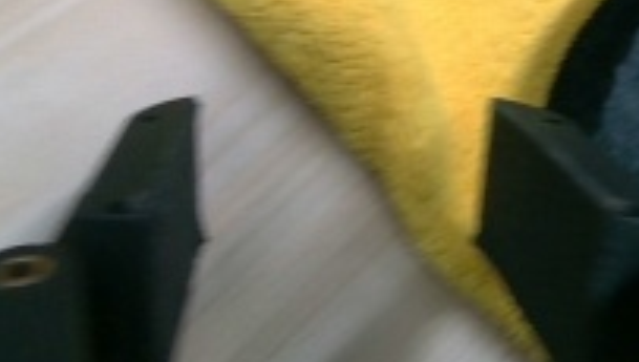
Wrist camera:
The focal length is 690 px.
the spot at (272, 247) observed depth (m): 0.12
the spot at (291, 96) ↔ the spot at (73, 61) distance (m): 0.04
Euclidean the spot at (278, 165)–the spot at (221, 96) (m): 0.02
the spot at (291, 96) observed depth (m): 0.13
